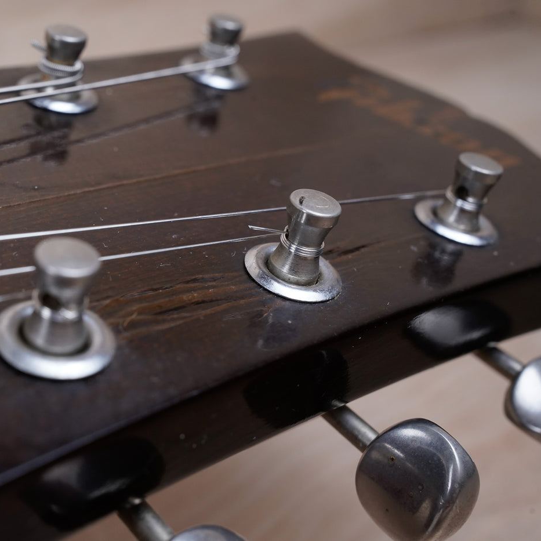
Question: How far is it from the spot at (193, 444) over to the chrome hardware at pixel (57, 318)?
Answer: Straight-line distance, the spot at (193, 444) to the chrome hardware at pixel (57, 318): 1.0 inches.

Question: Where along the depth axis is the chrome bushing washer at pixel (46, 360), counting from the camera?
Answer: In this image, the depth of the chrome bushing washer at pixel (46, 360) is roughly 5.3 inches.

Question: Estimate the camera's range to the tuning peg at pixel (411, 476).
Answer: In this image, the depth of the tuning peg at pixel (411, 476) is roughly 6.2 inches.

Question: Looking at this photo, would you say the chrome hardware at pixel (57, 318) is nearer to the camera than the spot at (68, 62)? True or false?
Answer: True.

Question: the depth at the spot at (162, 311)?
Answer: The camera is separated from the spot at (162, 311) by 6.0 inches.

